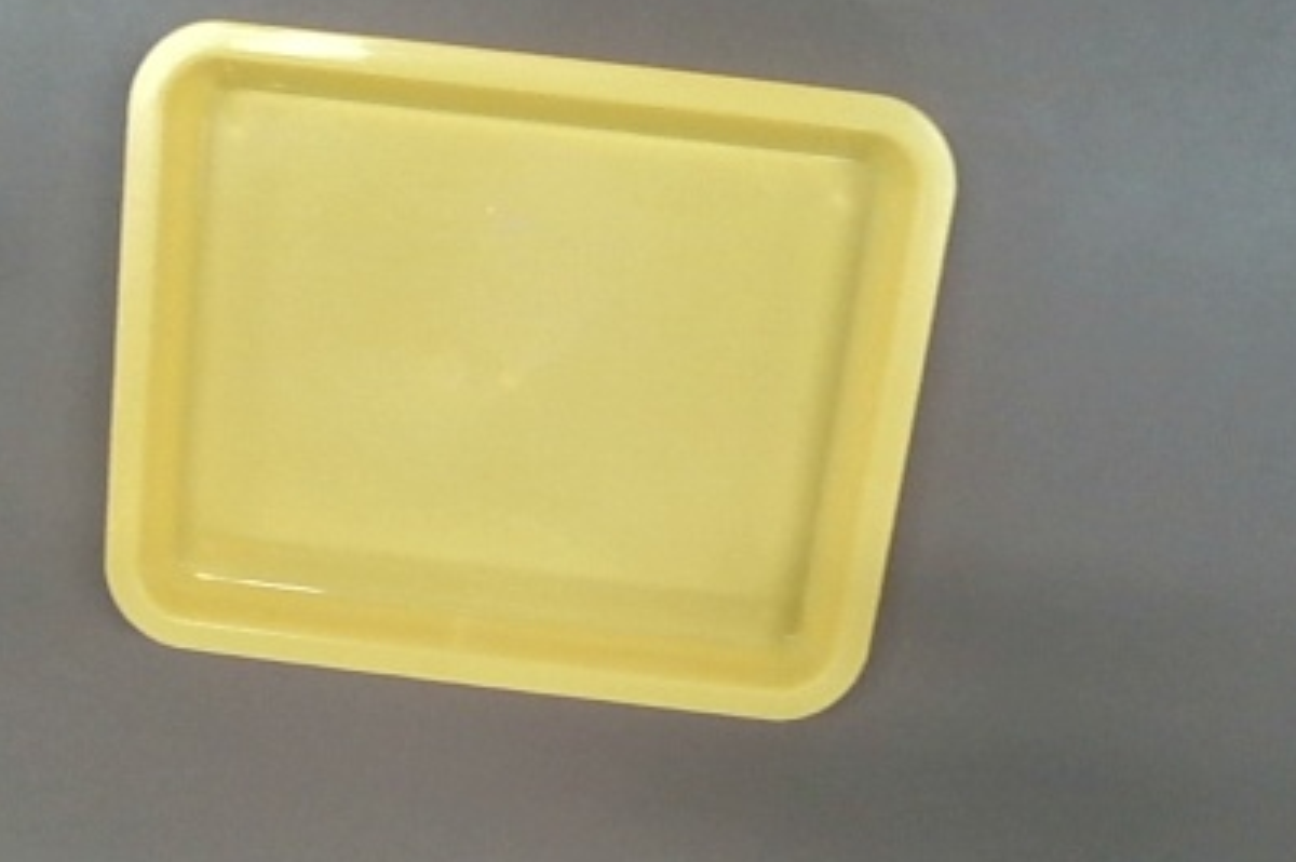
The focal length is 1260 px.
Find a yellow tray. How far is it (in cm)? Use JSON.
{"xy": [523, 364], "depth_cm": 55.4}
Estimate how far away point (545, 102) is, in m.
0.52
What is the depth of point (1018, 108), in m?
0.52
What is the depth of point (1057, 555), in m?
0.56
